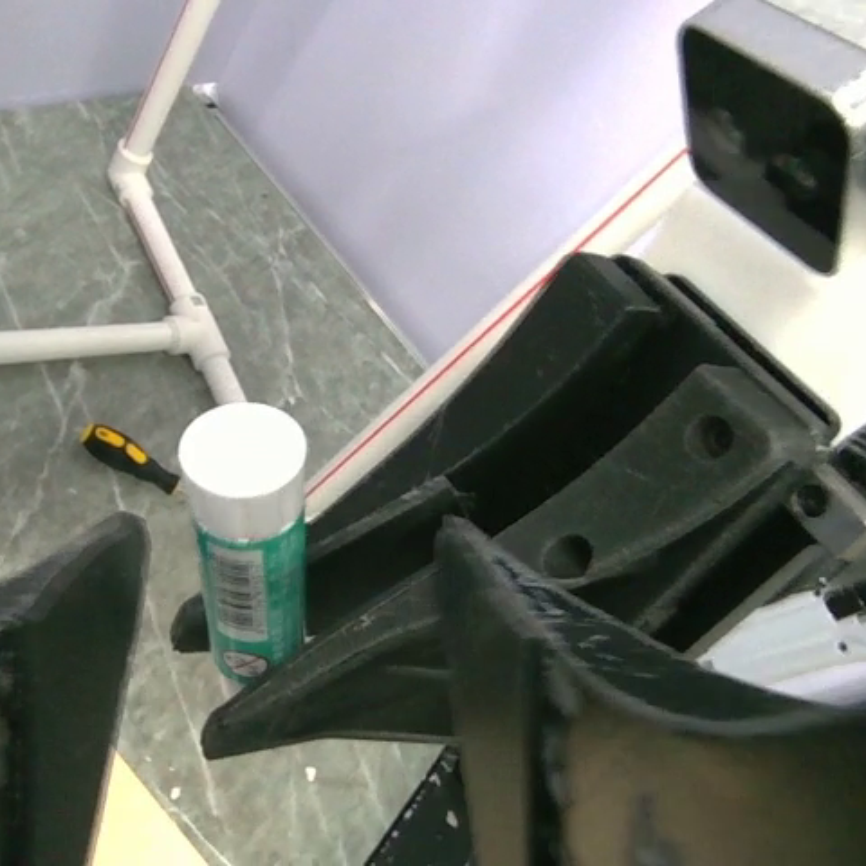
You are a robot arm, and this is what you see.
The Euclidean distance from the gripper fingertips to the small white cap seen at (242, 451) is 3.5 centimetres.
